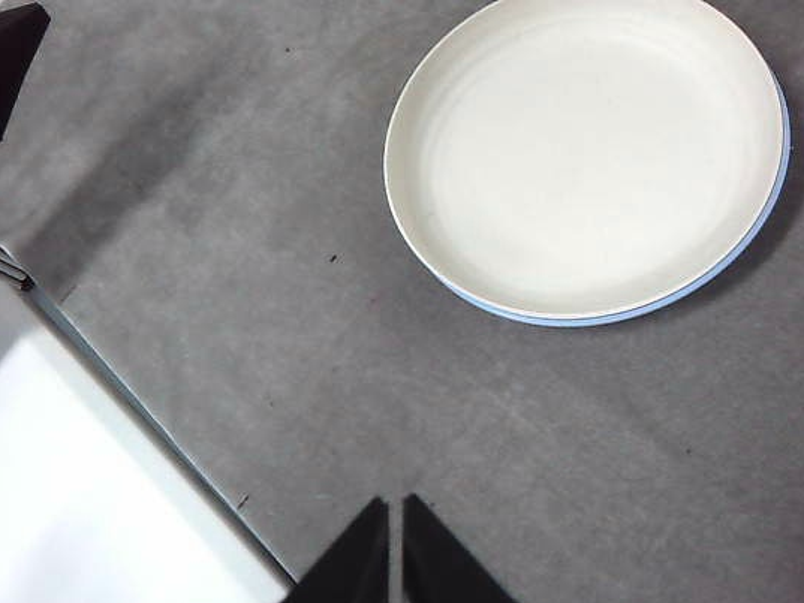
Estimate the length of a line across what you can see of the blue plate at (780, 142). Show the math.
Real span ~ 20.6 cm
Edge pixels: (384, 163), (788, 163)
Span in pixels = 788 - 384 = 404 px
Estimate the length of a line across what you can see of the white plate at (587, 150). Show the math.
Real span ~ 20.6 cm
Edge pixels: (384, 163), (788, 163)
Span in pixels = 788 - 384 = 404 px
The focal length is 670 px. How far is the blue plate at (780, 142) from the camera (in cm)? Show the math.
Depth = focal length * real span / span in pixels = 670 * 20.6 / 404 = 34.2 cm
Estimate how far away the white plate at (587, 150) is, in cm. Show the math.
Depth = focal length * real span / span in pixels = 670 * 20.6 / 404 = 34.2 cm
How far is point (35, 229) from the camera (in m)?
0.52
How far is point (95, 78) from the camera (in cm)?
55.7
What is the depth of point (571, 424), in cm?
34.0
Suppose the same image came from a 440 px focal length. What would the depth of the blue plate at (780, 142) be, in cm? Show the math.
Depth = focal length * real span / span in pixels = 440 * 20.6 / 404 = 22.4 cm
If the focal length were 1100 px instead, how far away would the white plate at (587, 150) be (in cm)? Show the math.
Depth = focal length * real span / span in pixels = 1100 * 20.6 / 404 = 56.1 cm
